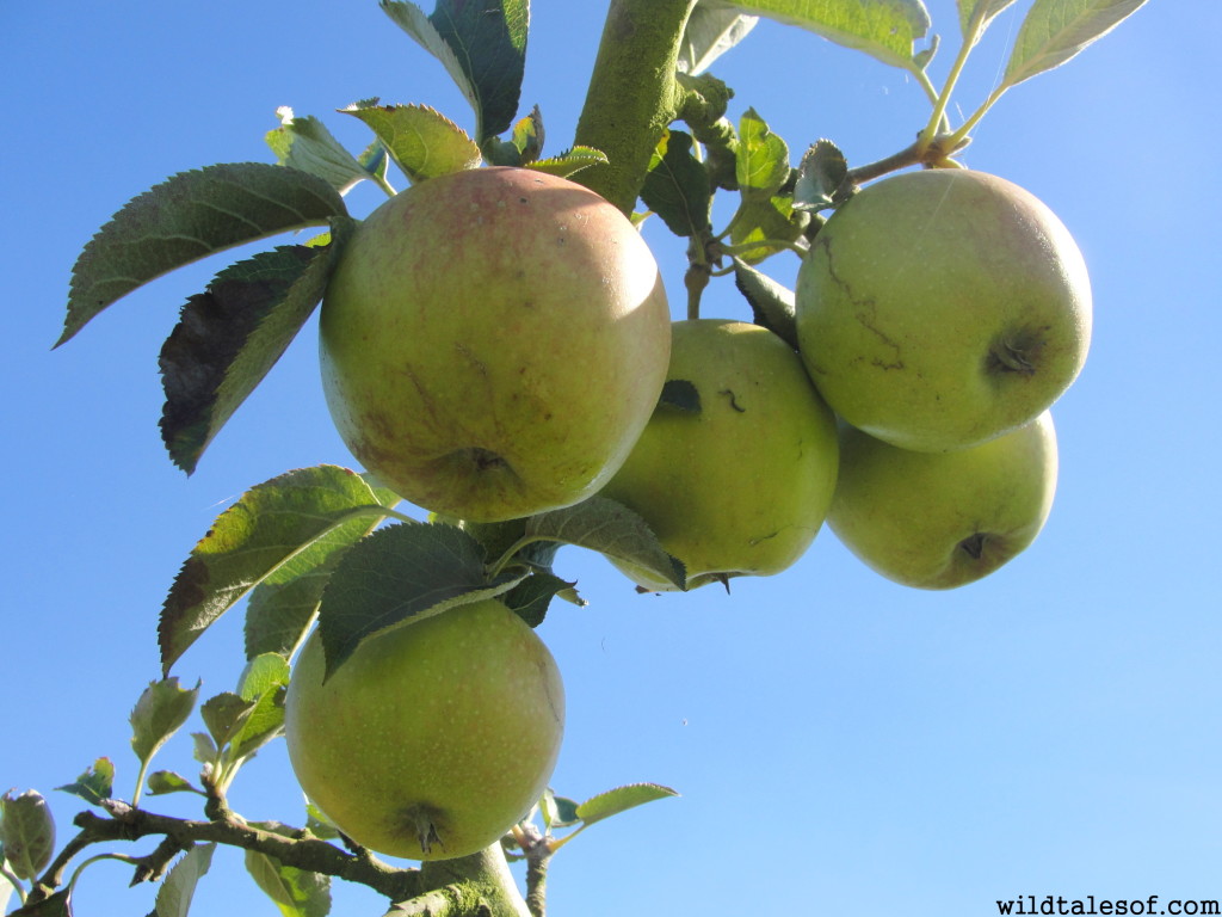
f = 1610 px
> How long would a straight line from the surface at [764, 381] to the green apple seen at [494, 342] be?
~120 millimetres.
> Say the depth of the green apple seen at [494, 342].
~324 millimetres.
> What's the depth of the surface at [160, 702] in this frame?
~496 millimetres.
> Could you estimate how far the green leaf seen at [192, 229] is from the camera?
~361 millimetres.
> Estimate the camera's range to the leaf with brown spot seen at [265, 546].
~409 millimetres.
